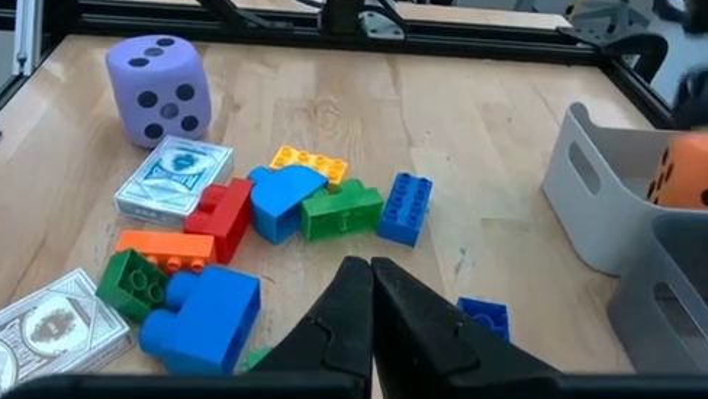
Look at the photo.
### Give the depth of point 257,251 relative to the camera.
roughly 360mm

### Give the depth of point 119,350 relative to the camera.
roughly 281mm

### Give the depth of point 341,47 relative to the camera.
roughly 625mm

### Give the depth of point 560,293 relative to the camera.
roughly 368mm

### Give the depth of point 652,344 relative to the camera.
roughly 310mm

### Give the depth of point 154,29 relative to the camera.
roughly 593mm

